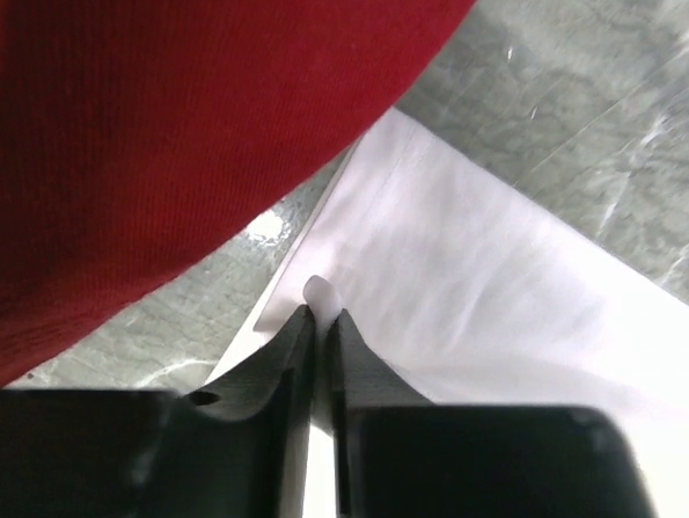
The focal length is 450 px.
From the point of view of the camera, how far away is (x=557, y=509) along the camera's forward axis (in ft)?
0.096

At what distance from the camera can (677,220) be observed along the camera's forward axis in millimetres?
161

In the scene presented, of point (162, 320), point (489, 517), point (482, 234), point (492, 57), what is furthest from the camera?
point (162, 320)

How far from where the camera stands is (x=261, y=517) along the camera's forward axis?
0.252 feet

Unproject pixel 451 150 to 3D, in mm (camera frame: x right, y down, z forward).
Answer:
(37, -37, 156)

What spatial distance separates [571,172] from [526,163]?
0.64 inches

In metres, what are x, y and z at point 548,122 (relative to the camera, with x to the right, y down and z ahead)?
(0.068, -0.046, 0.151)

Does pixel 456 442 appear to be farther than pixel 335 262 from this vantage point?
No

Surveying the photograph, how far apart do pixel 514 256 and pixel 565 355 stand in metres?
0.050

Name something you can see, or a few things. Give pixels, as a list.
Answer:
- red cloth [147,132]

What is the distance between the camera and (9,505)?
29 mm

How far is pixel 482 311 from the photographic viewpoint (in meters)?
0.177

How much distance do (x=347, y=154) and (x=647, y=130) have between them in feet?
0.331

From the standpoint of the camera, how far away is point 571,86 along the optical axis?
5.79 inches

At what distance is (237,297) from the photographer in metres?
0.182

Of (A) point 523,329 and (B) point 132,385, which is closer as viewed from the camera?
(A) point 523,329

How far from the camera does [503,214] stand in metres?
0.163

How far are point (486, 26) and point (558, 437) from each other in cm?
14.2
